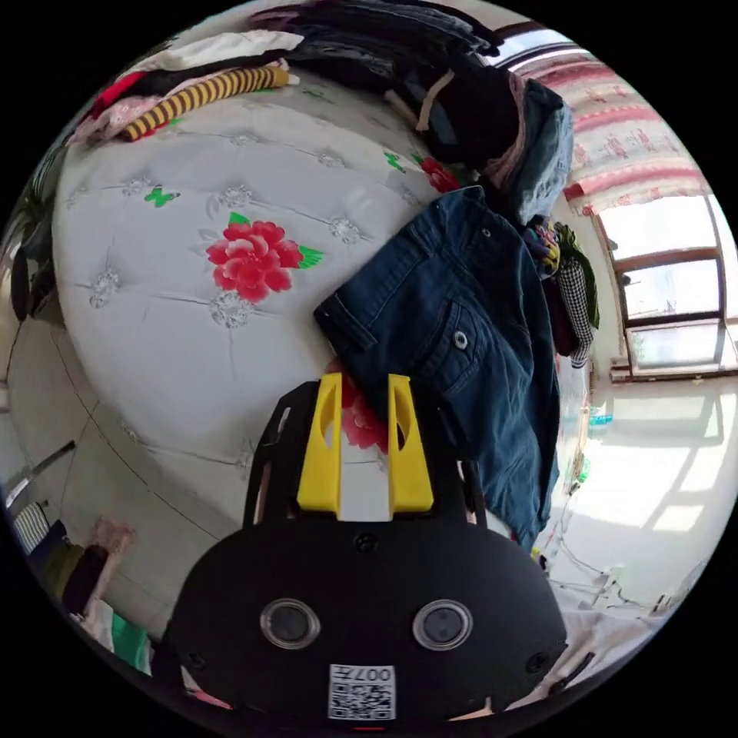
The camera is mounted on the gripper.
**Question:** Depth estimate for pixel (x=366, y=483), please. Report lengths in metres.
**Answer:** Approximately 0.171 metres.

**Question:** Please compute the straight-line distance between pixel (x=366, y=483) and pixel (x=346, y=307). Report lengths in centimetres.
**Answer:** Approximately 14.5 centimetres.

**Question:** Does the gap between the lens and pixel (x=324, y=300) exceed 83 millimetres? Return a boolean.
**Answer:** True

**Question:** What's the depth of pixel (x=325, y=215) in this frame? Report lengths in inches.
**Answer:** Approximately 6.7 inches.

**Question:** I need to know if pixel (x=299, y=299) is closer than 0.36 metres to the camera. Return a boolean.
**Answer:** True

